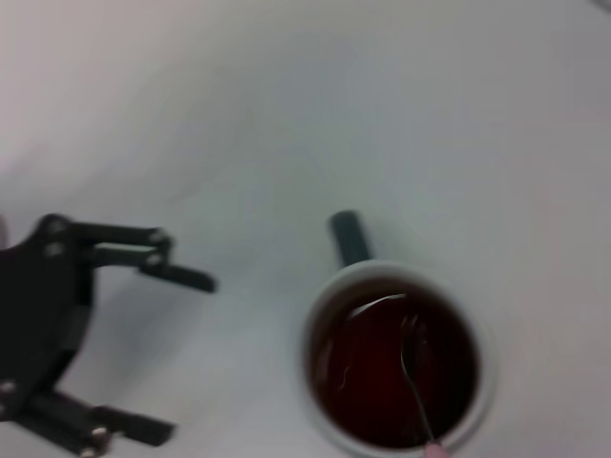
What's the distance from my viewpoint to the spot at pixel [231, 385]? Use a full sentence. In camera coordinates, the spot at pixel [231, 385] has a depth of 0.323 m.
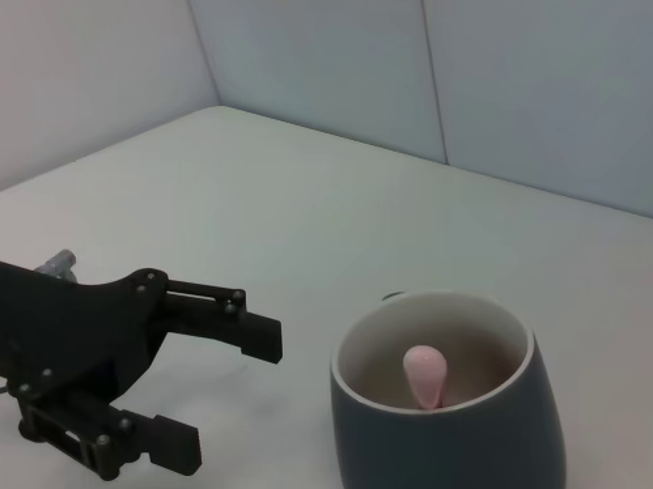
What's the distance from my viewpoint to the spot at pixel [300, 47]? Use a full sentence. In camera coordinates, the spot at pixel [300, 47] has a depth of 0.748 m.
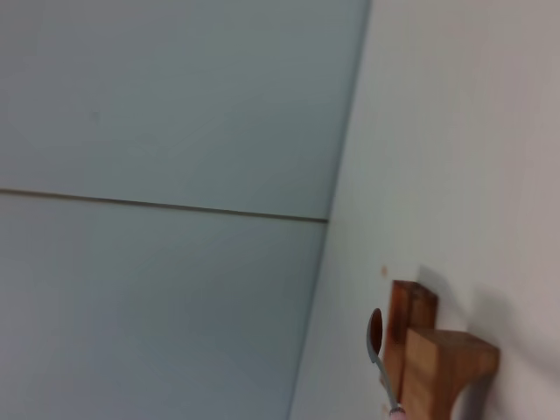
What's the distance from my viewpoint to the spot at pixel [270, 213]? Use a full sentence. In camera coordinates, the spot at pixel [270, 213] has a depth of 0.515 m.
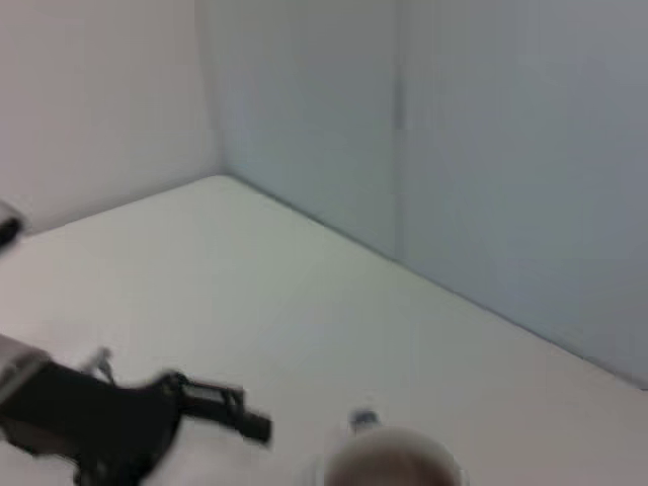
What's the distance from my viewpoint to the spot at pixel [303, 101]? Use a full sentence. In camera coordinates, the spot at pixel [303, 101] has a depth of 0.692 m.
